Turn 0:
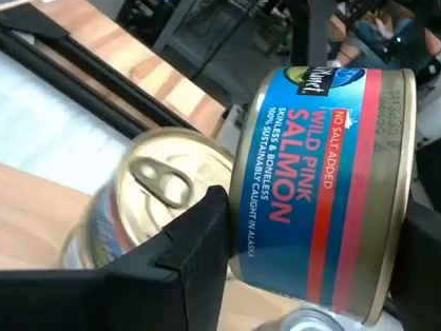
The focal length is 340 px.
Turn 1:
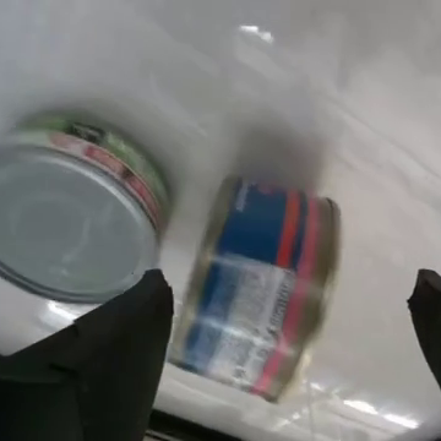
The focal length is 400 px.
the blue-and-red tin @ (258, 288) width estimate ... 1.5 inches
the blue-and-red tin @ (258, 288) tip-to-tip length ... 2.5 inches
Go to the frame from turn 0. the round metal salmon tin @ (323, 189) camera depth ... 3.3 inches
